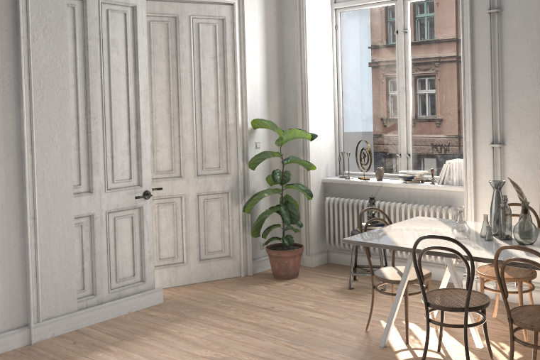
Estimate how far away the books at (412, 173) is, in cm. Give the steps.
Edge pixels: (398, 174), (429, 172)
Actual size ≈ 31.3 cm
Size in pixels = √((429 - 398)² + (174 - 172)²) = 31 px
Focal length ≈ 630 px
Depth = focal length · actual size / size in pixels = 630 · 31.3 / 31 = 636.1 cm
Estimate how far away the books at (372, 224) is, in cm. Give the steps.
Edge pixels: (362, 226), (385, 225)
Actual size ≈ 21.6 cm
Size in pixels = √((385 - 362)² + (226 - 225)²) = 23 px
Depth = focal length · actual size / size in pixels = 630 · 21.6 / 23 = 591.7 cm
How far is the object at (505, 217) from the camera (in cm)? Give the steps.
Edge pixels: (505, 195), (505, 240)
Actual size ≈ 31.0 cm
Size in pixels = 240 - 195 = 45 px
Depth = focal length · actual size / size in pixels = 630 · 31.0 / 45 = 434.0 cm
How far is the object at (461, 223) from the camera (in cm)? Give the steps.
Edge pixels: (458, 206), (464, 238)
Actual size ≈ 22.8 cm
Size in pixels = √((464 - 458)² + (238 - 206)²) = 33 px
Depth = focal length · actual size / size in pixels = 630 · 22.8 / 33 = 435.3 cm
